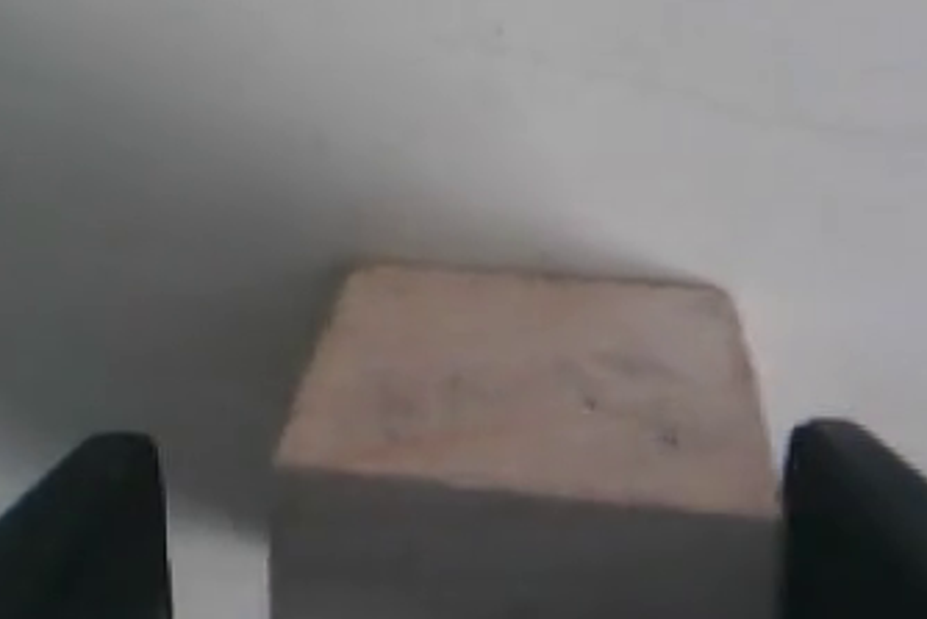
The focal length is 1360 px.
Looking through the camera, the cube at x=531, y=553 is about 4.1 inches away.
